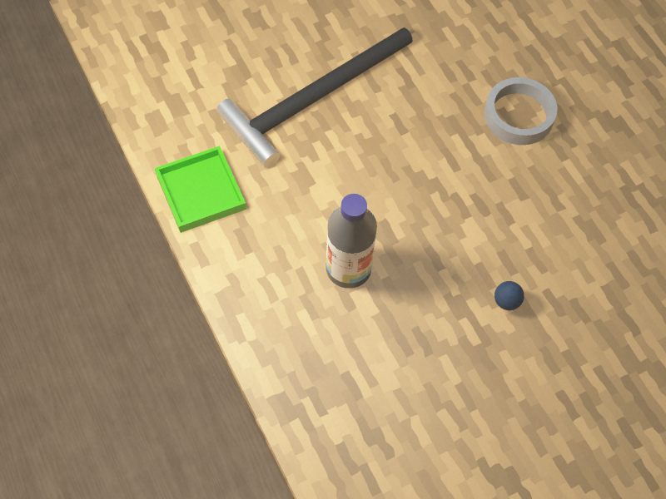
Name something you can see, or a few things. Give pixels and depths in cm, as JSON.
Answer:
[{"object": "hammer", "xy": [305, 97], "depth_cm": 144.6}, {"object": "bottle", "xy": [350, 242], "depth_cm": 123.7}]

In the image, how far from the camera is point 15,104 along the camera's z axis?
2577 millimetres

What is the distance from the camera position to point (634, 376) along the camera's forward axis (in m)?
1.295

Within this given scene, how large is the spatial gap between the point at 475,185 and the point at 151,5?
21.47 inches

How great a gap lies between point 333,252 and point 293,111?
0.261m

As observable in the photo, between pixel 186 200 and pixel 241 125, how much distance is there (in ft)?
0.420

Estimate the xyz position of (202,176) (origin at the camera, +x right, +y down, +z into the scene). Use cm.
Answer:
(-17.3, -9.7, 140.8)

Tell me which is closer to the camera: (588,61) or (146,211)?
(588,61)

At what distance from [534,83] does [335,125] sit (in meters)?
0.284

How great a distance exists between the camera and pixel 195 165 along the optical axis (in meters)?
1.416

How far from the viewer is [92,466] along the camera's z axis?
2.167 meters

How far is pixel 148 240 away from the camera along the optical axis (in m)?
2.412

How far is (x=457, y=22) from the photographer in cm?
154.4

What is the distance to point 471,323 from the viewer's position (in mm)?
1322

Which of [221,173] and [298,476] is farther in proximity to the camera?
[221,173]

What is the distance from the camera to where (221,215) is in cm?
137.7

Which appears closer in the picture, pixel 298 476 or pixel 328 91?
pixel 298 476

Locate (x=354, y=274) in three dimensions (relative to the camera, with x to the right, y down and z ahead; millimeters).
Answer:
(26, 31, 1307)
